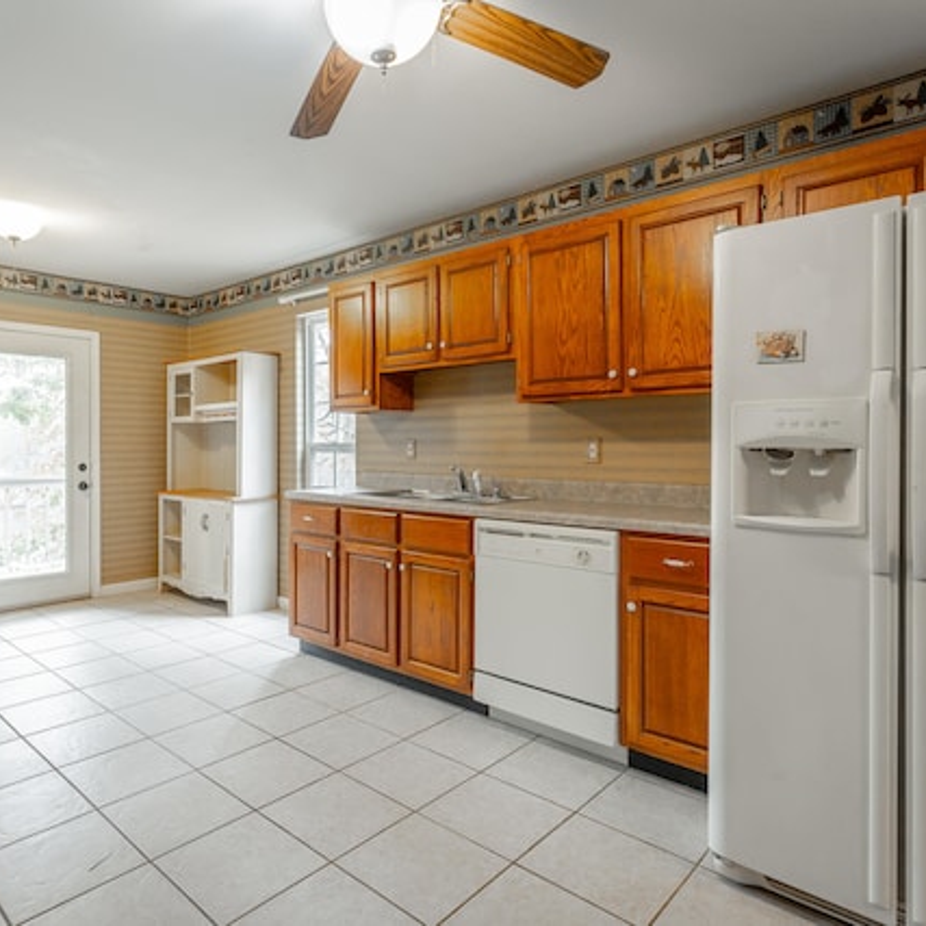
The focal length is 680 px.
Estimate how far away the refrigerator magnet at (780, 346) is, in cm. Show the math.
Opposite edges: (754, 345), (805, 345)
Physical size ~ 14.0 cm
Size in pixels = 805 - 754 = 51 px
Depth = focal length * physical size / size in pixels = 680 * 14.0 / 51 = 186.7 cm
